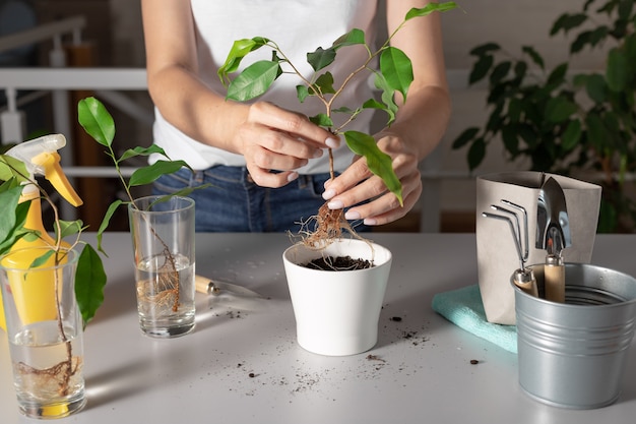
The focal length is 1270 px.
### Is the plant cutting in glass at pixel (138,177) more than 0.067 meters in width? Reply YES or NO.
YES.

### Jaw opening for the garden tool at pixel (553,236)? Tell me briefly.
Somewhere near 0.04 meters.

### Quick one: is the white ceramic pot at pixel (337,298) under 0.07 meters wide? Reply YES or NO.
NO.

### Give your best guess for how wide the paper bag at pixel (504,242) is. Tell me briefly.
Around 0.16 meters, I'd say.

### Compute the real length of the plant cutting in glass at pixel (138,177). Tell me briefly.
0.27 meters.

